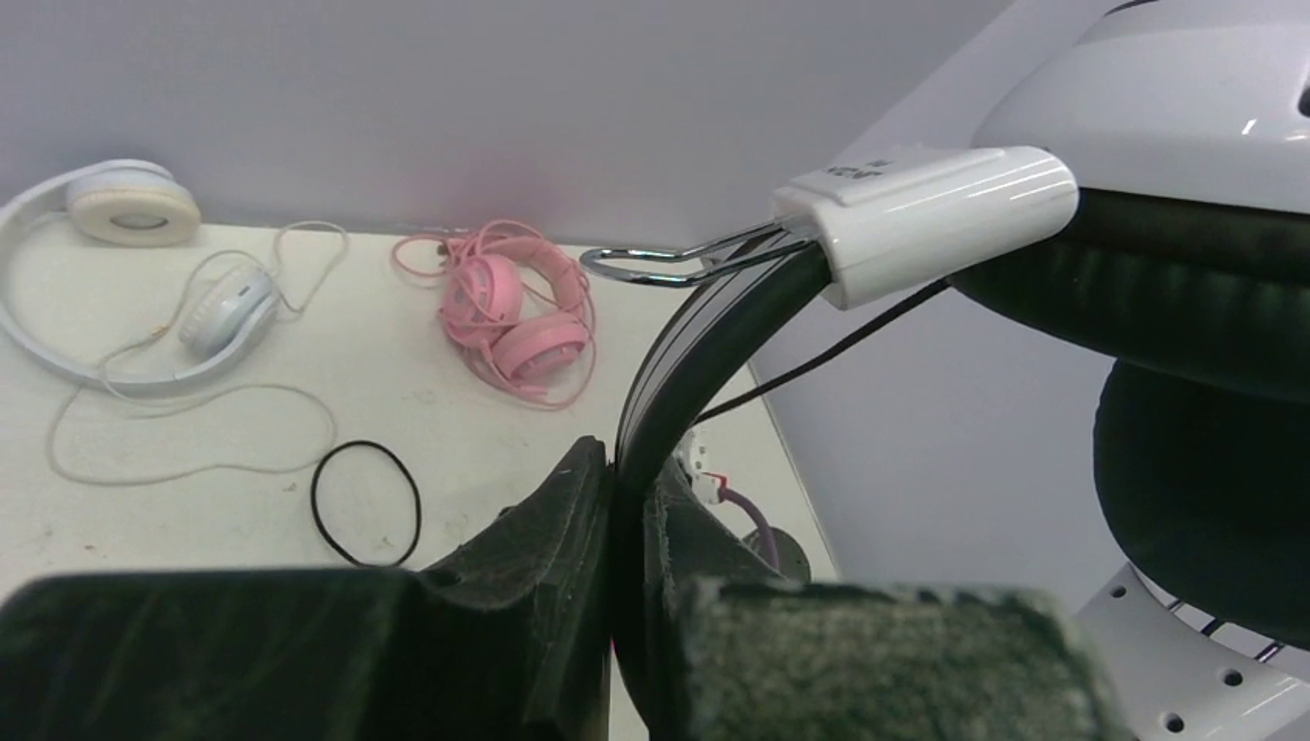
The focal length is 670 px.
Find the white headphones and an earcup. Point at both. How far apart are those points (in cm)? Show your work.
White headphones: pixel (124, 199), depth ≈ 54.9 cm
Earcup: pixel (484, 292), depth ≈ 69.6 cm
Offset across the image ≈ 27.1 cm
Depth offset = 69.6 - 54.9 = 14.7 cm
Distance = √(offset across the image² + depth offset²) = √(27.1² + 14.7²) = 30.8 cm
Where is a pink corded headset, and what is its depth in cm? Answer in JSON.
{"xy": [516, 351], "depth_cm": 70.7}
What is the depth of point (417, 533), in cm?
63.4
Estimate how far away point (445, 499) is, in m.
0.665
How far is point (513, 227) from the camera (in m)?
0.827
